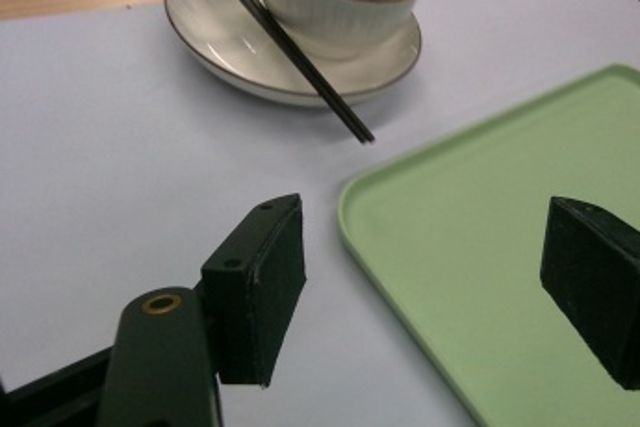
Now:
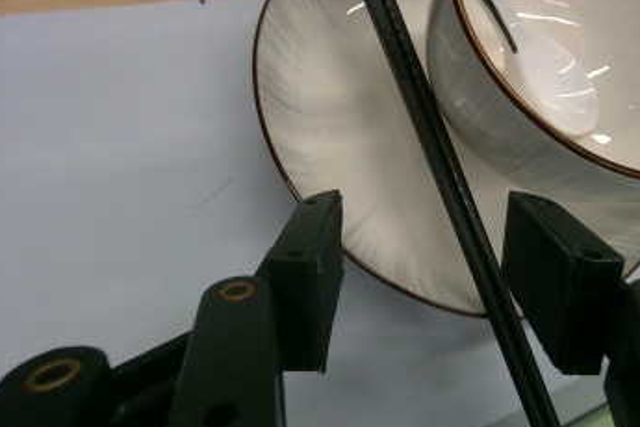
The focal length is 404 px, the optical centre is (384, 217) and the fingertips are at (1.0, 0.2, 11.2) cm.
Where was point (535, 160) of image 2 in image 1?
[336, 19]
